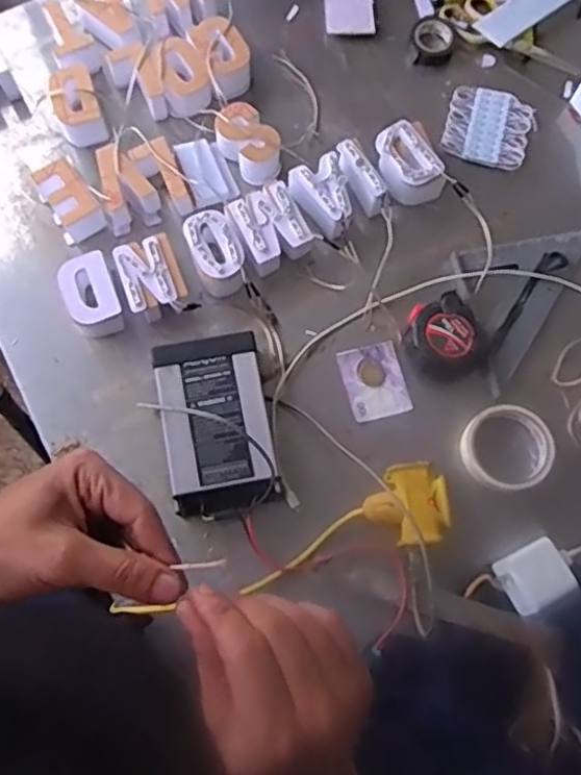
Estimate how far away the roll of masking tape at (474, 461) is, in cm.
70.8
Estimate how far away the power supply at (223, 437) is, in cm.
71.4
